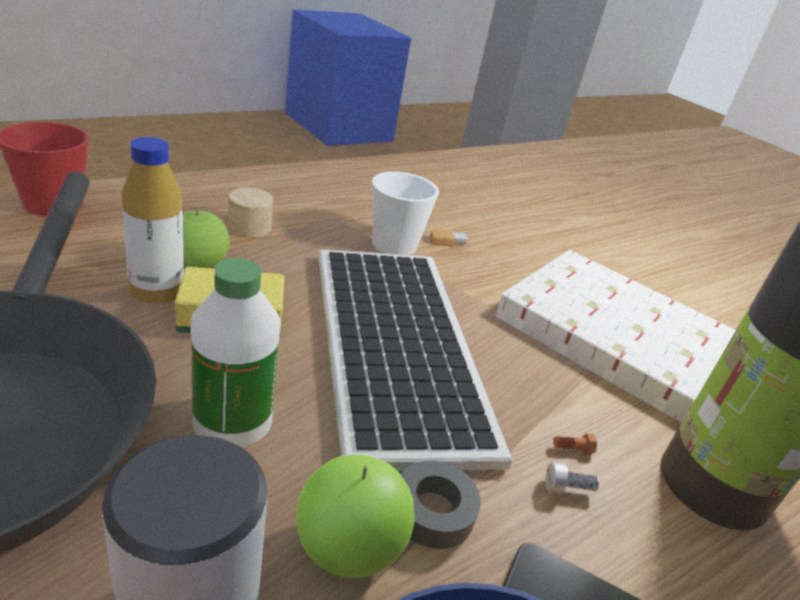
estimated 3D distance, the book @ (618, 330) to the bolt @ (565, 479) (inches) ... 9
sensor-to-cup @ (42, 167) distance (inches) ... 25
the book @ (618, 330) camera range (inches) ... 25
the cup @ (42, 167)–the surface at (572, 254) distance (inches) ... 23
